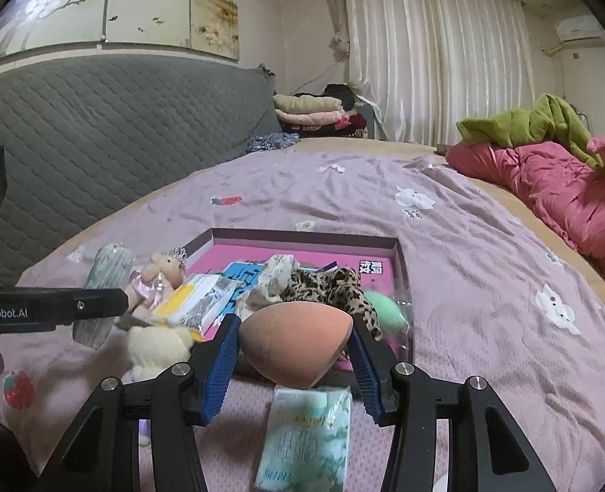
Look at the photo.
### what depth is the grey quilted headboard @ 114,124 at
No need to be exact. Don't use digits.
Twenty-two inches.

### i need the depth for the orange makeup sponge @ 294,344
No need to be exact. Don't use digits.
Three inches.

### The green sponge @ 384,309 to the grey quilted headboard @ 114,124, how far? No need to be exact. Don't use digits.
Thirty-four inches.

